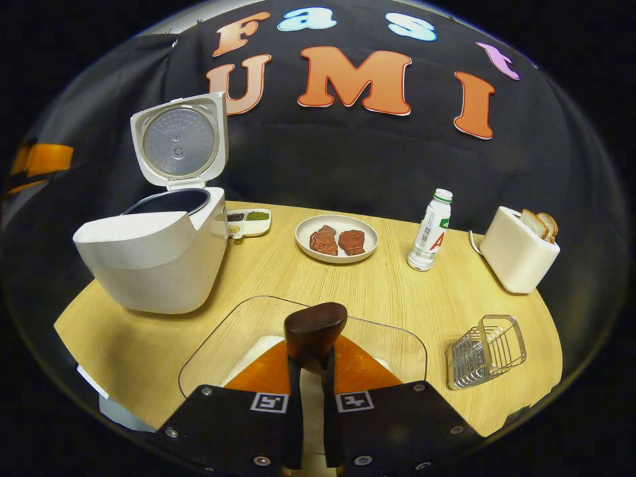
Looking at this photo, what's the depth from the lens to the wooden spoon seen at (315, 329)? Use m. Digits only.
0.083
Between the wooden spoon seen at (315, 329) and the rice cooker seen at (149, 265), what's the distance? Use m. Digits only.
0.233
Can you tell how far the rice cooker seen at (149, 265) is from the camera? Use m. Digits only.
0.197
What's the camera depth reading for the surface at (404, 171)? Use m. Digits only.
0.632
